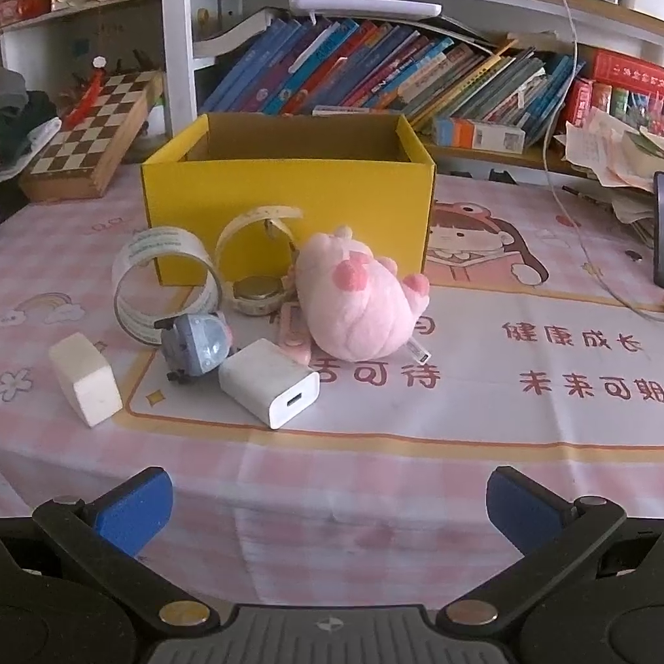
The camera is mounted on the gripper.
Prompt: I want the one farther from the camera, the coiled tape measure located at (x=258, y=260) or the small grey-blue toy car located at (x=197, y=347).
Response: the coiled tape measure

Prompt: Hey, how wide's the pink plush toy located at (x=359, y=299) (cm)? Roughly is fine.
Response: 10 centimeters

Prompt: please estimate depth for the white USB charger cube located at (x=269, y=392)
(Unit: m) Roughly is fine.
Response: 0.29 meters

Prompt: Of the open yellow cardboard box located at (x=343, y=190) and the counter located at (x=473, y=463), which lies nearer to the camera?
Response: the counter

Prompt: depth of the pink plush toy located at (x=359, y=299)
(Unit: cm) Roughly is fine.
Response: 31 centimeters

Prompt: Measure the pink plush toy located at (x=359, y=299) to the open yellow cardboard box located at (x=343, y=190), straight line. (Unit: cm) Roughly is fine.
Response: 12 centimeters

